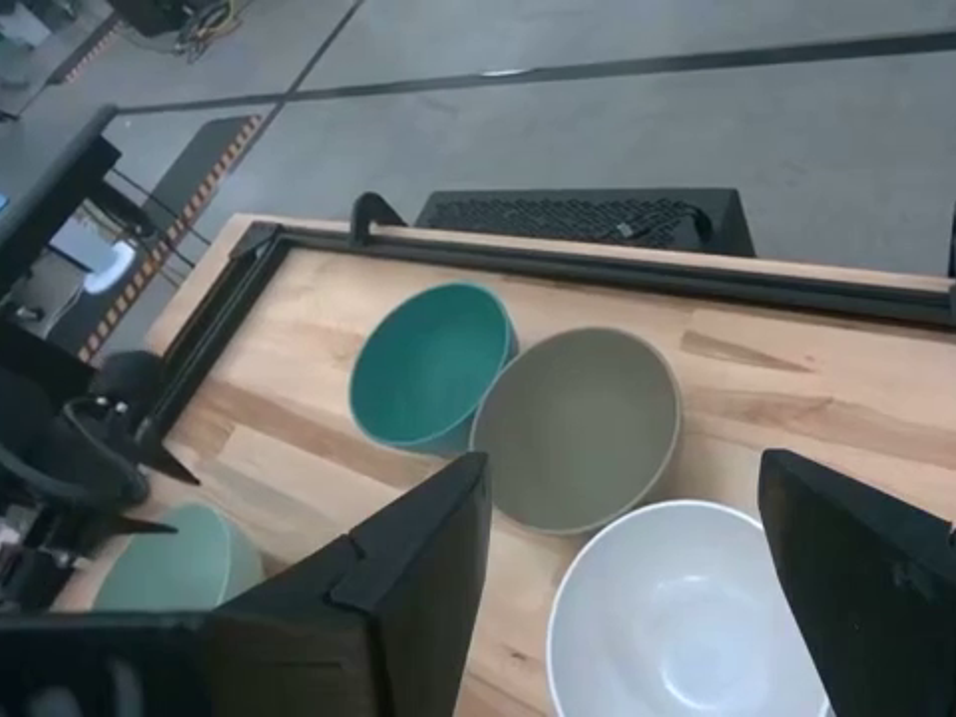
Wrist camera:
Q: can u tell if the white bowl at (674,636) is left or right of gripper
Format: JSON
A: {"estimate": "right"}
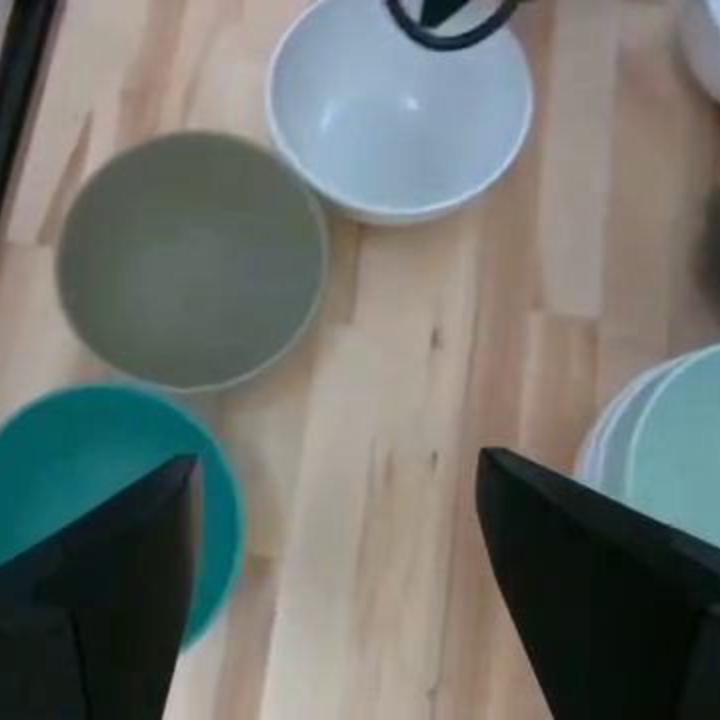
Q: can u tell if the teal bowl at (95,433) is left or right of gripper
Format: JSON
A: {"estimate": "left"}
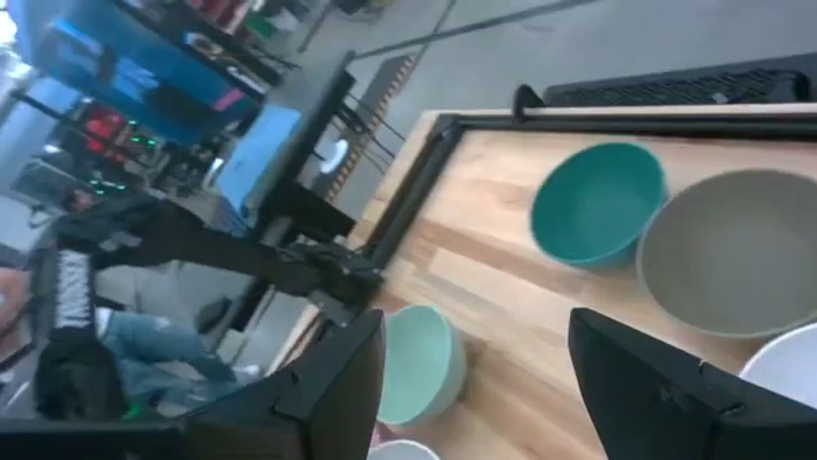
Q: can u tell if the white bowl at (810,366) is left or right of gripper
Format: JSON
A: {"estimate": "right"}
